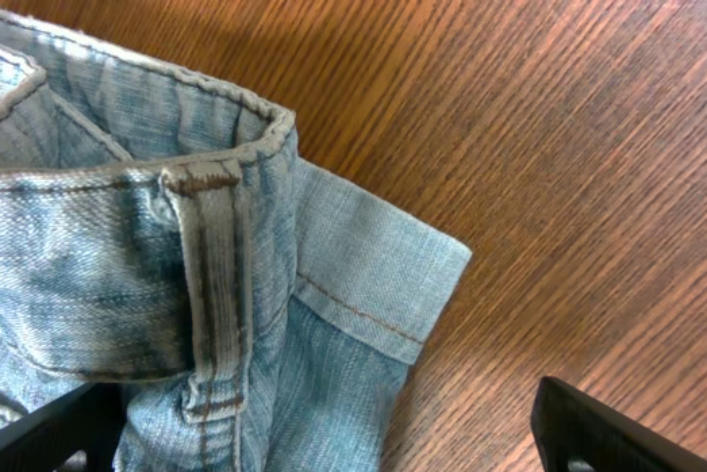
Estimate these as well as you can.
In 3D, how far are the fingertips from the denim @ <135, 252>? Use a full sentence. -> The distance from the fingertips to the denim @ <135, 252> is 2.0 in.
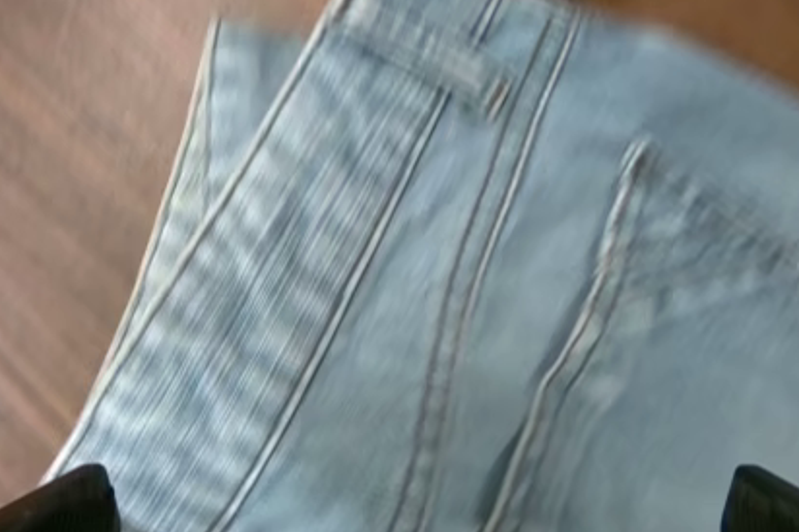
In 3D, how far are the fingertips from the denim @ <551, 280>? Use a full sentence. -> The distance from the fingertips to the denim @ <551, 280> is 5.0 in.
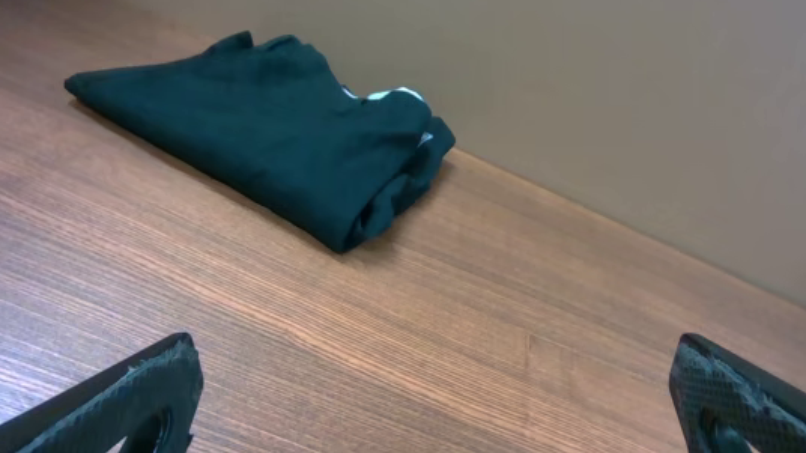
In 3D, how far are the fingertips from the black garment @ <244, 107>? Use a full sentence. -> The distance from the fingertips to the black garment @ <244, 107> is 15.4 in.
